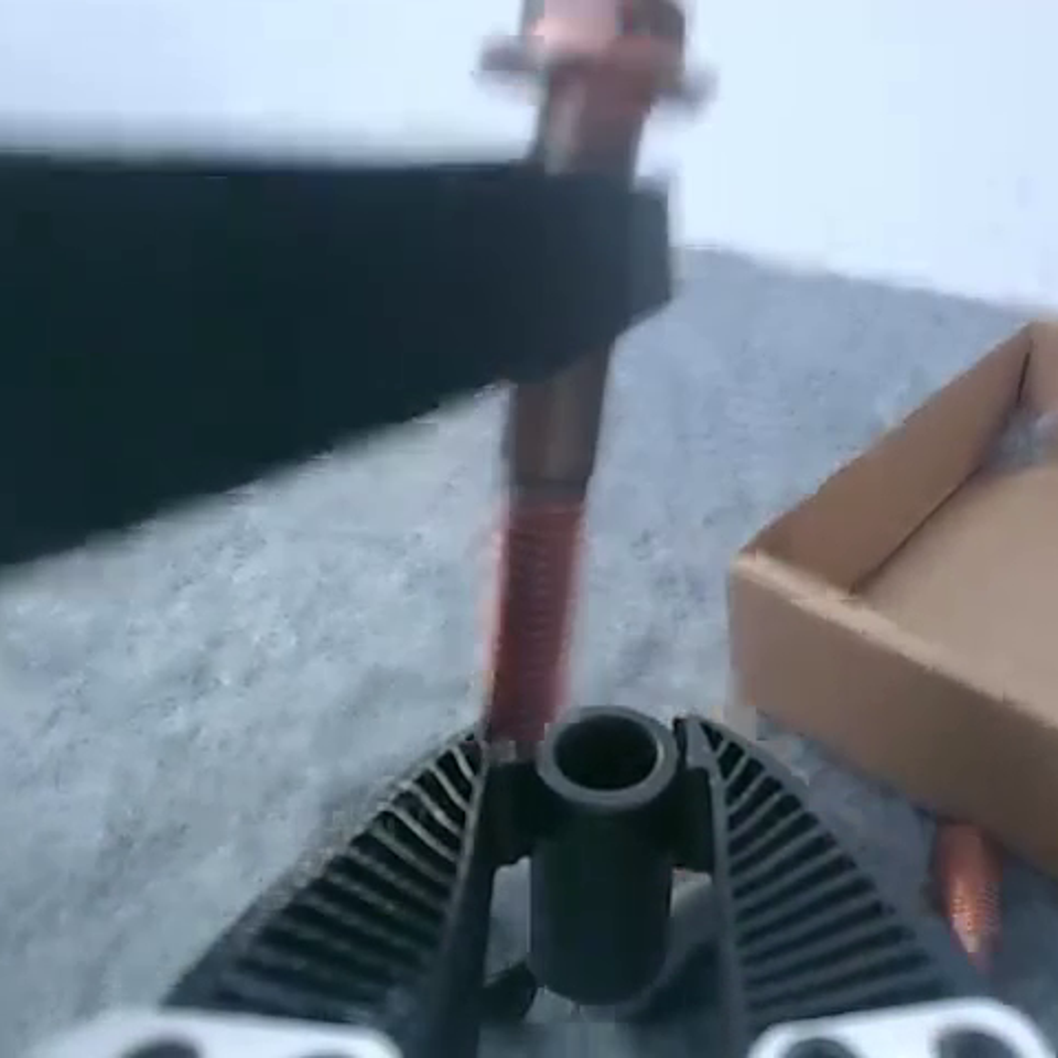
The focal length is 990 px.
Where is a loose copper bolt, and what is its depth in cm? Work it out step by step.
Position in the image: (964, 889)
Endpoints: (940, 891), (999, 891)
Size in pixels = 999 - 940 = 59 px
Actual size: about 1.0 cm
Distance from the camera = focal length * actual size / size in pixels = 990 * 1.0 / 59 = 16.8 cm
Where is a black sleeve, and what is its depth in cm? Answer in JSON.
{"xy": [602, 862], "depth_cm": 11.8}
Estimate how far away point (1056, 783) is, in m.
0.171
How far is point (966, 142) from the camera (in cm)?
36.7
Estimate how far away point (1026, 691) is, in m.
0.169
